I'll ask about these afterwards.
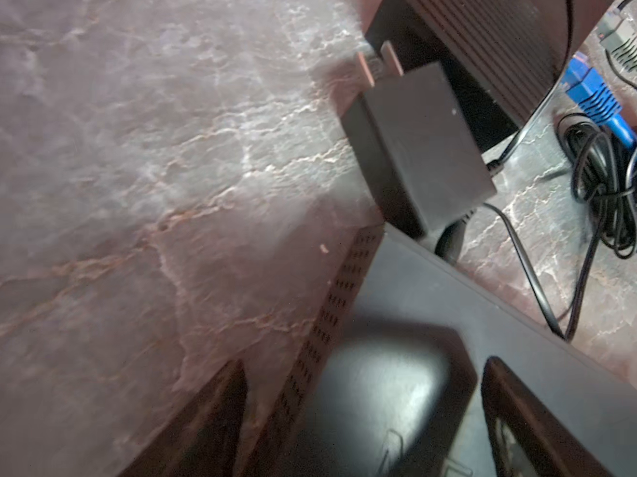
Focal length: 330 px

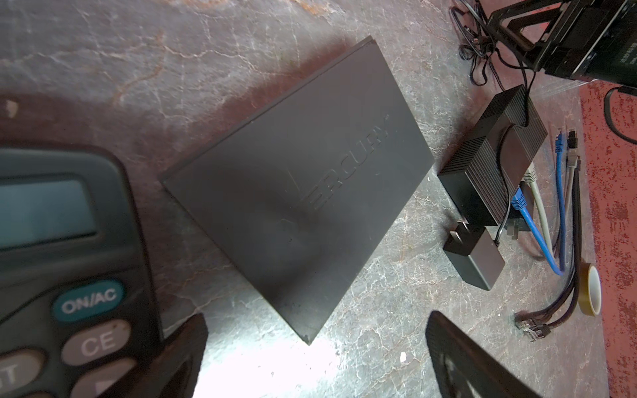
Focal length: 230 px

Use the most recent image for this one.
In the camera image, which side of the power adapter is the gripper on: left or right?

left

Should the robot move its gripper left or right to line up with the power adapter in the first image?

right

